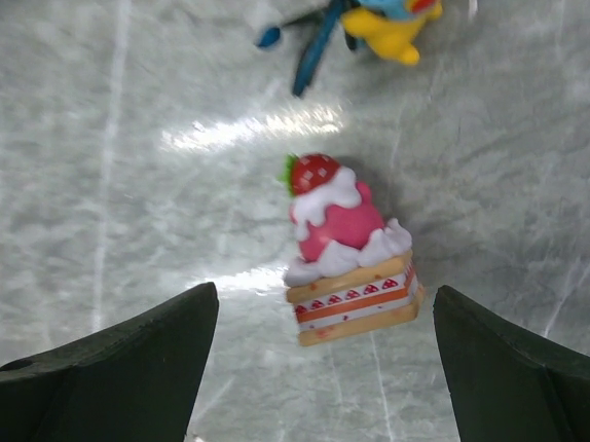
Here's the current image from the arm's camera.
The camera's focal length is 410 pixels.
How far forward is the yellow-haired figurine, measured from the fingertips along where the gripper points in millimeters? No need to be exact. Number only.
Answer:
59
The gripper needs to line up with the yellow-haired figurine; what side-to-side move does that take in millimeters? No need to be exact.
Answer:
22 right
